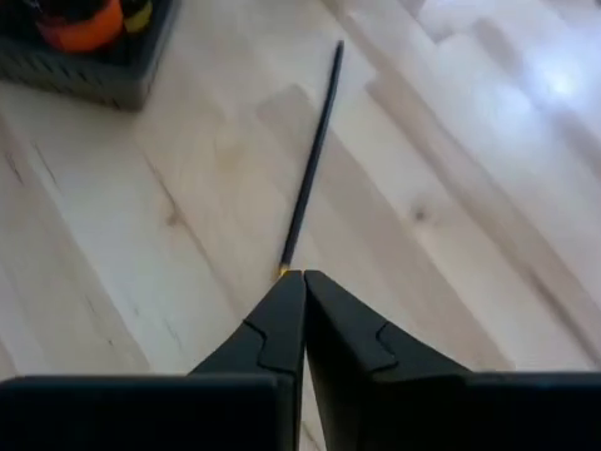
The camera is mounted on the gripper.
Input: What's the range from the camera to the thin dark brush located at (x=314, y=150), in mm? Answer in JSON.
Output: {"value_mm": 208}
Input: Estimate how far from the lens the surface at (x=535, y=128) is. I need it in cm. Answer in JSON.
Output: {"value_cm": 23.8}
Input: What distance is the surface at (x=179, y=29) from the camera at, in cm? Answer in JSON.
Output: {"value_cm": 21.5}
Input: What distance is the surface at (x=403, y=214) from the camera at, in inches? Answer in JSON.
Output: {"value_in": 8.2}
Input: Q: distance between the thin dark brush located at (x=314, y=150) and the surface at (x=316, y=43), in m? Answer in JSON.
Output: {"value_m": 0.066}
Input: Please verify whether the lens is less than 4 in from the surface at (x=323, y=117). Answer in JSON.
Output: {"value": false}
